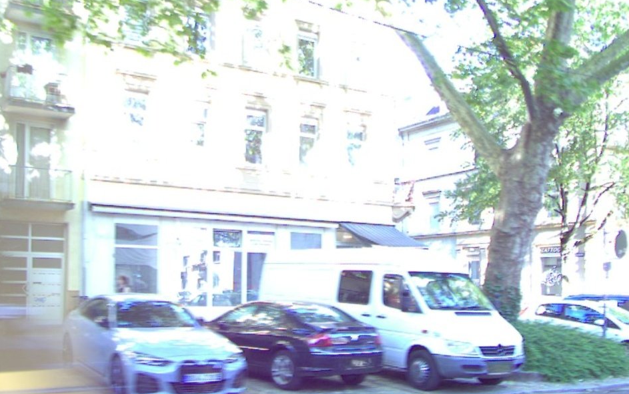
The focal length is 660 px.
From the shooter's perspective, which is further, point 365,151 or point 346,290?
point 365,151

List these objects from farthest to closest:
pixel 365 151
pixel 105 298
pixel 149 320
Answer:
pixel 365 151 → pixel 149 320 → pixel 105 298

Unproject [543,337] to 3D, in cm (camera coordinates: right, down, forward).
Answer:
(458, 279, 1406)

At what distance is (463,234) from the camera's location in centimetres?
4281

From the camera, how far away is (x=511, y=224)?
15.3 meters

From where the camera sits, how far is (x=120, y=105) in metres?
2.46

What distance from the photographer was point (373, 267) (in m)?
12.9

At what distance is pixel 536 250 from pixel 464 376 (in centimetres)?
2801

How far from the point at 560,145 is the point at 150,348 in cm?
3150

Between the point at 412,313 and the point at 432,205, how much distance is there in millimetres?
34218

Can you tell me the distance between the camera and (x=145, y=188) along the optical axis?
249 cm

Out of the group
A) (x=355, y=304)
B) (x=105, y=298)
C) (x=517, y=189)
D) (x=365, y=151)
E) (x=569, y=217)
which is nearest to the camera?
(x=105, y=298)

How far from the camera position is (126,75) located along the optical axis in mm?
2498

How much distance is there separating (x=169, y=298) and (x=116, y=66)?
2.83ft

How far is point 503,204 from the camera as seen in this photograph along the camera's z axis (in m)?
15.3

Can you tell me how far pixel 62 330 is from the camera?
78.6 inches

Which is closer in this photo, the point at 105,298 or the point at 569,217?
the point at 105,298

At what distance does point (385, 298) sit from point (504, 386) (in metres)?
2.55

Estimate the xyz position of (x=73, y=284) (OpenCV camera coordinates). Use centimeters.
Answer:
(-79, 27, 204)

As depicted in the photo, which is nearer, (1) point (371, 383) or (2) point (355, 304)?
(1) point (371, 383)

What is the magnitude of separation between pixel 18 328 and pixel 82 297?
24 centimetres

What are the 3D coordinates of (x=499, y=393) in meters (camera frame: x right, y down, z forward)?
(2.96, 3.08, 10.97)

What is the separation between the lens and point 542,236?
38600 millimetres
